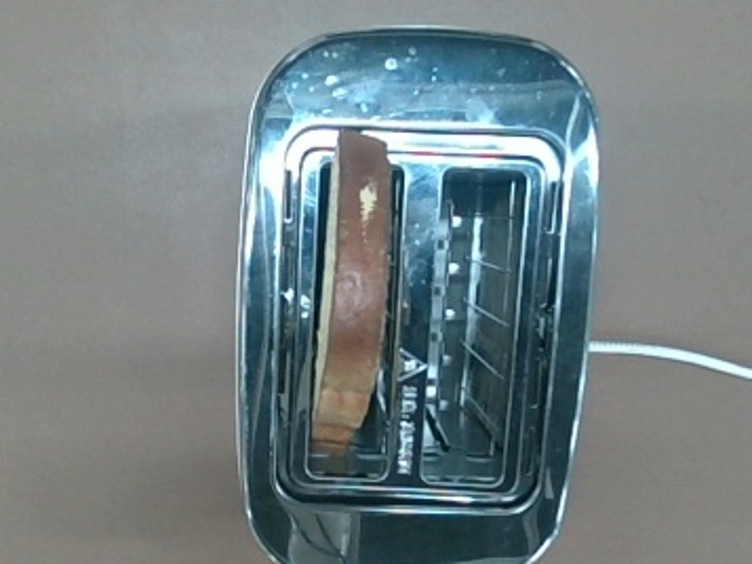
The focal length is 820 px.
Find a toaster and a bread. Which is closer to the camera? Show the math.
Toaster: at (418, 537), depth ≈ 37.2 cm
Bread: at (350, 301), depth ≈ 28.1 cm
Depths: 28.1 < 37.2
Closer: bread
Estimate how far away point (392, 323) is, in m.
0.36
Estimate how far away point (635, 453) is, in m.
0.55
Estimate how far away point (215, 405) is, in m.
0.56
